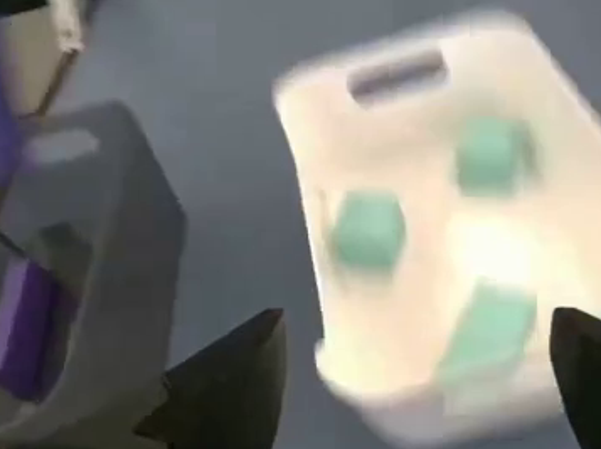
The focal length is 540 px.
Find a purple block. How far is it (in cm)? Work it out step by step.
Pixel: (12, 359)
Endpoints: (6, 389), (41, 268)
Size in pixels = sqrt((41 - 6)**2 + (389 - 268)**2) = 126 px
True size ~ 7.2 cm
Depth = focal length * true size / size in pixels = 540 * 7.2 / 126 = 30.9 cm
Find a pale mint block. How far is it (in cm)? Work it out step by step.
Pixel: (371, 224)
Endpoints: (363, 269), (375, 190)
Size in pixels = sqrt((375 - 363)**2 + (269 - 190)**2) = 80 px
True size ~ 4.2 cm
Depth = focal length * true size / size in pixels = 540 * 4.2 / 80 = 28.4 cm
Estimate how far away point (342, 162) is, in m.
0.330
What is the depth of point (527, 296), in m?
0.262
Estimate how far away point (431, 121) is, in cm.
32.3
